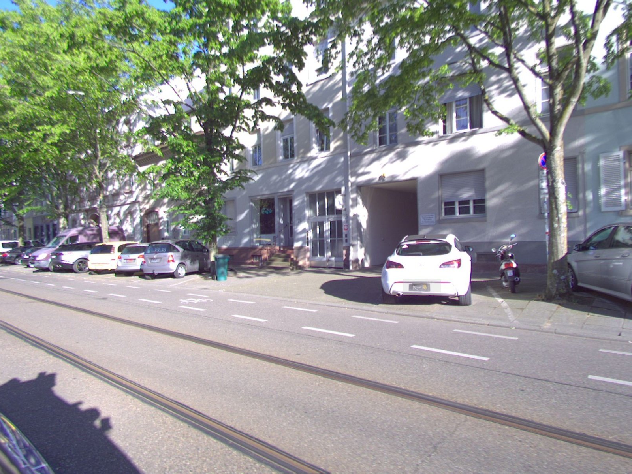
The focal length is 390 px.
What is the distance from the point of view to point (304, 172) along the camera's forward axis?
18478mm

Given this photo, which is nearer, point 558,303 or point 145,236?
point 558,303

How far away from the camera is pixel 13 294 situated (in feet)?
42.1

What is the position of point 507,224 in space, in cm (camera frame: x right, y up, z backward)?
(620, 38, -1269)

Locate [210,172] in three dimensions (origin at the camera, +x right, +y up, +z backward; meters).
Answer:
(-3.83, 2.29, -14.34)

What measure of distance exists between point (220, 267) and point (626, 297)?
11776mm

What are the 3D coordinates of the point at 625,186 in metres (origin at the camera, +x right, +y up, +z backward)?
(8.46, 1.35, -10.68)

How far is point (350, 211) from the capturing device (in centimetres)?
1667

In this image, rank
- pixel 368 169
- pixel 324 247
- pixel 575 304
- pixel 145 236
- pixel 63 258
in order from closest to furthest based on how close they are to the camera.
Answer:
pixel 575 304, pixel 368 169, pixel 324 247, pixel 63 258, pixel 145 236

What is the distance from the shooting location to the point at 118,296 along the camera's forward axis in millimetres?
11729

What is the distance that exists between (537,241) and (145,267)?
14300mm

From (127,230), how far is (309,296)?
25.1 meters

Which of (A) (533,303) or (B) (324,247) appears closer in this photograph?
(A) (533,303)

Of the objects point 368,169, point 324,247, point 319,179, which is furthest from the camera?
point 324,247

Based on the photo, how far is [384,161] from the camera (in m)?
15.6

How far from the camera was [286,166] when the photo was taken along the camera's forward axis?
19.2 m

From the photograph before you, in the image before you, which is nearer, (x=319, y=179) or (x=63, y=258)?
(x=319, y=179)

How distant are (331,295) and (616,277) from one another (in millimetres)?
6107

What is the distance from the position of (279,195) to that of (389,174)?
6235mm

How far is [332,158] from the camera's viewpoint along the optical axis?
1733 cm

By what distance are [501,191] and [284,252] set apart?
1039 cm

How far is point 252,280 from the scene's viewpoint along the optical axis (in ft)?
50.0

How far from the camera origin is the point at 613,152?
35.6ft
